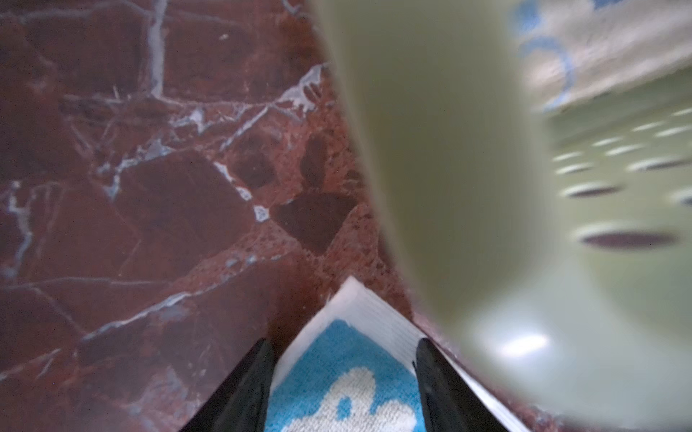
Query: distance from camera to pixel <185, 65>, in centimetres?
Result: 9.0 cm
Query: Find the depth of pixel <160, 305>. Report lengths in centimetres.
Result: 9.4 cm
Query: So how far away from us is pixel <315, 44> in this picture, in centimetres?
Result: 9.2 cm
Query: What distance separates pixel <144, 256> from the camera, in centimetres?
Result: 9.3 cm
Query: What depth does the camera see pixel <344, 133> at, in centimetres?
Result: 9.5 cm
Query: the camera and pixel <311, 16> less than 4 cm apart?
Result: No
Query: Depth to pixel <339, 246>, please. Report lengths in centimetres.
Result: 9.7 cm
